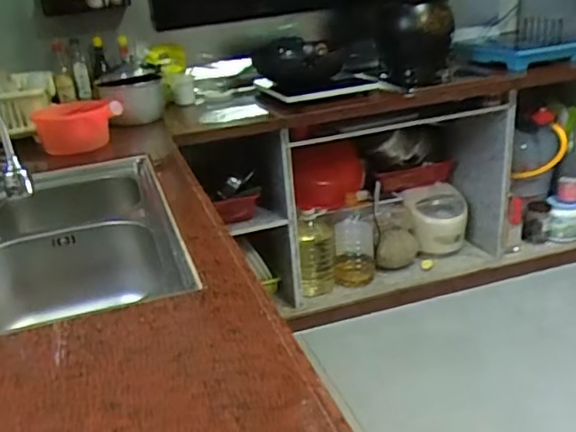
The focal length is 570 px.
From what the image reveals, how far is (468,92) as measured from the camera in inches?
83.18

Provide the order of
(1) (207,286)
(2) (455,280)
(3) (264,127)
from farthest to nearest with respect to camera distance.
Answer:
(2) (455,280) > (3) (264,127) > (1) (207,286)

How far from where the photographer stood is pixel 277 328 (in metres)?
0.69

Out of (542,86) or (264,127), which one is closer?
(264,127)

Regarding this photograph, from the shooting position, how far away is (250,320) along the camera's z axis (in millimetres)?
707

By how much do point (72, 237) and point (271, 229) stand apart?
1.00 meters

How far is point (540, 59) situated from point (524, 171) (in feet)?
1.57

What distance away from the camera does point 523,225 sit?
2551 millimetres

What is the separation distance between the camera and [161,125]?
1778 millimetres

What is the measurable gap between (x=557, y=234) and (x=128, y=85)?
1.96 m

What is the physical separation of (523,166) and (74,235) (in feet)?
6.53

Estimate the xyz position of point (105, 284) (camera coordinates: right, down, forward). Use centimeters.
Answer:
(-38.2, 14.3, 116.2)

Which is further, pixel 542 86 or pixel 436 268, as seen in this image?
pixel 436 268

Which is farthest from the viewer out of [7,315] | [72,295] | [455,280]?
[455,280]

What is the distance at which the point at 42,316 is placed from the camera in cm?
108.0

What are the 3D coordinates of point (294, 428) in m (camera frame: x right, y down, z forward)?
(0.005, 0.199, 0.531)

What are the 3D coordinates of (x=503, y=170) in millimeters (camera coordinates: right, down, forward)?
(905, -193, 2437)

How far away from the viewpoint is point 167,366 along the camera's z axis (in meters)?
0.63

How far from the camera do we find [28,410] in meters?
0.58

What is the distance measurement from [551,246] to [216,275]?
219.6 centimetres

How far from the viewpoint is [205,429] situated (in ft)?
1.75

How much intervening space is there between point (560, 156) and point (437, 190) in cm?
50.4

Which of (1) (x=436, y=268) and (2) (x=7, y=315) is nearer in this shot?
(2) (x=7, y=315)
